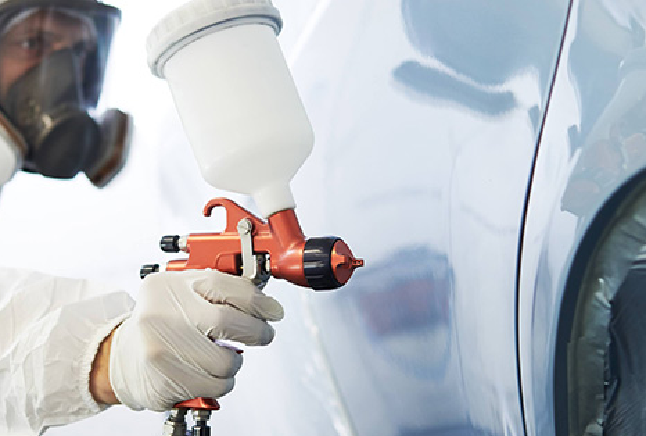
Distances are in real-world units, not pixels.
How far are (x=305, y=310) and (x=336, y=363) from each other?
105mm

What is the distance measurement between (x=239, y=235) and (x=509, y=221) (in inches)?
10.9

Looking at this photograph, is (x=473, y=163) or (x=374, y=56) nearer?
(x=473, y=163)

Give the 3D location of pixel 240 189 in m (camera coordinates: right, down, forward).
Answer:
(-0.08, -0.03, 0.89)

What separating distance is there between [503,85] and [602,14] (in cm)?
12

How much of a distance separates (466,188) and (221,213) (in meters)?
0.96

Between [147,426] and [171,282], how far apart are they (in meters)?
1.84

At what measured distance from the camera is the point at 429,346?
0.89 metres

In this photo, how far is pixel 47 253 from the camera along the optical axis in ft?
8.18

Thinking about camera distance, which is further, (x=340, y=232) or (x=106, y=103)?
(x=106, y=103)

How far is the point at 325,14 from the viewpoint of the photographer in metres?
1.09

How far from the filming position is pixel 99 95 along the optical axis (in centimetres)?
167

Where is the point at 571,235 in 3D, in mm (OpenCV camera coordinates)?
(170, 12, 653)

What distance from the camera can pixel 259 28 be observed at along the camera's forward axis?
876 millimetres

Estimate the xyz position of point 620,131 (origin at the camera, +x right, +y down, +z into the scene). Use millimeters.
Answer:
(188, -56, 608)

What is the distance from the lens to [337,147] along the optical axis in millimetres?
1022

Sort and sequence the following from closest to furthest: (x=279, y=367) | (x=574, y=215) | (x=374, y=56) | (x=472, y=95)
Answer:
1. (x=574, y=215)
2. (x=472, y=95)
3. (x=374, y=56)
4. (x=279, y=367)

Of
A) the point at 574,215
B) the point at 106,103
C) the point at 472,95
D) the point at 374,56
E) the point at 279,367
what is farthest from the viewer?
the point at 106,103

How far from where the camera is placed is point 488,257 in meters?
0.76

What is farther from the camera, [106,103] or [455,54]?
[106,103]

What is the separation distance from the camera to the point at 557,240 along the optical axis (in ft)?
2.18

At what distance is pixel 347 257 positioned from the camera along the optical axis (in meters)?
0.82

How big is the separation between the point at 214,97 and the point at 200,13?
0.08 m
